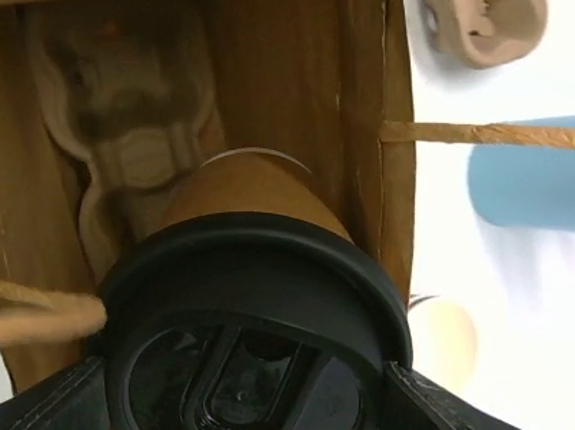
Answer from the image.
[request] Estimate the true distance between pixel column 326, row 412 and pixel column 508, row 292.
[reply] about 53.4 centimeters
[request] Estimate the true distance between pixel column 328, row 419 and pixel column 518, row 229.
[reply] about 53.2 centimeters
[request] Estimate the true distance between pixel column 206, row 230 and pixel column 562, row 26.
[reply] about 59.9 centimeters
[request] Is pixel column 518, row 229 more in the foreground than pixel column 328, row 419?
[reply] no
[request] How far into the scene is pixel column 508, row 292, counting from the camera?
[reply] about 62.1 centimeters
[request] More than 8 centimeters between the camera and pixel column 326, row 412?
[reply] yes
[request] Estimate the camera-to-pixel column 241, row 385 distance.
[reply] about 13.9 centimeters
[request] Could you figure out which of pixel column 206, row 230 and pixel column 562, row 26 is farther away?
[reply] pixel column 562, row 26
